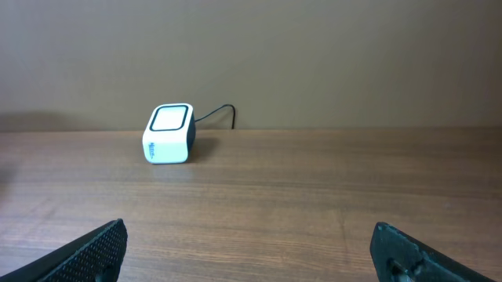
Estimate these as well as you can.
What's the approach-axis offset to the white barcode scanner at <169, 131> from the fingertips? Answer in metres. 0.382 m
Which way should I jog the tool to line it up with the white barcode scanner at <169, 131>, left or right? left
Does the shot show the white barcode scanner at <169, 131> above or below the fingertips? above
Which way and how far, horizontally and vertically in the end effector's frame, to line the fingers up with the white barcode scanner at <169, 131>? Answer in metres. left 0.155 m and down 0.119 m
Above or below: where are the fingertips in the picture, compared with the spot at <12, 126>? below
